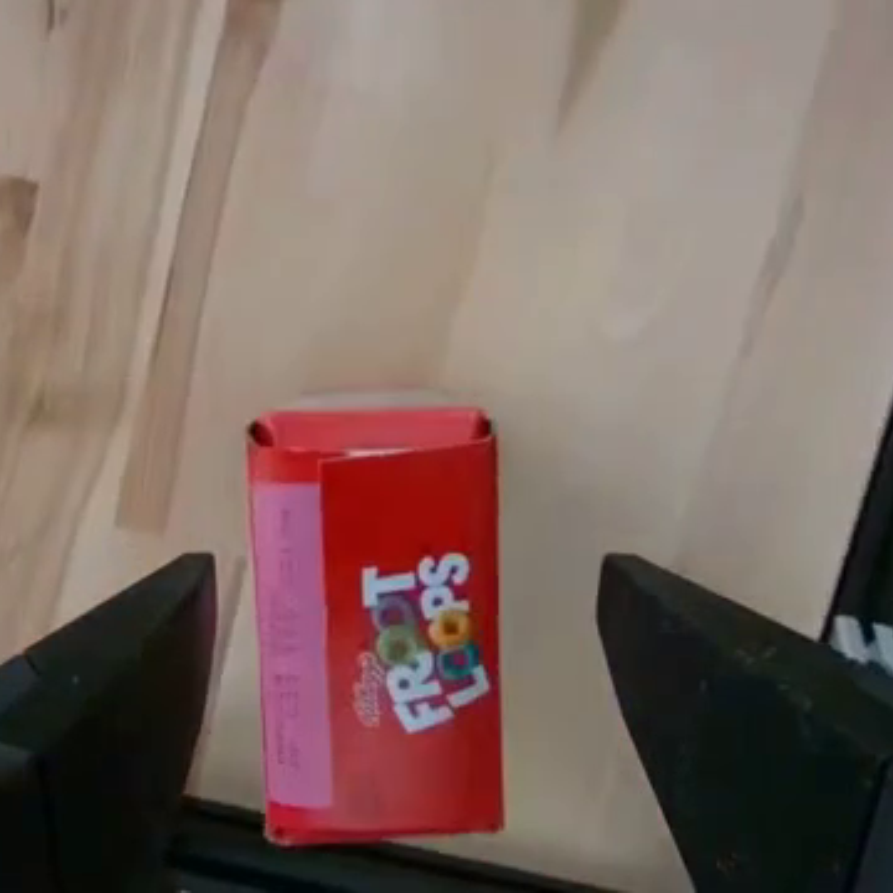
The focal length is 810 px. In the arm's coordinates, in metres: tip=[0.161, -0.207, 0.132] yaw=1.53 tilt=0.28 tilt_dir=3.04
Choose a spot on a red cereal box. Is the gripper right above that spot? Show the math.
Red cereal box: at (378, 633)
Where the gripper would land: (406, 563)
Offset right in the picture ≈ -0.005 m
Offset up in the picture ≈ -0.011 m
Picture right, in the arm's axes = (cos(yaw), sin(yaw)) = (cos(1.53), sin(1.53)) = (0.041, 0.999)
Picture up, in the arm's axes = (-sin(yaw), cos(yaw)) = (-0.999, 0.041)
Move = offset right × picture right + offset up × picture up = -0.005 × (0.041, 0.999) + (-0.011) × (-0.999, 0.041) = (0.011, -0.005) m
Goal = tip + move = (0.161, -0.207) + (0.011, -0.005) = (0.172, -0.212) m
Distance to move = √(0.011² + (-0.005)²) = 0.012 m
Lined up (within 0.02 m)? 0.012 < 0.02, so yes
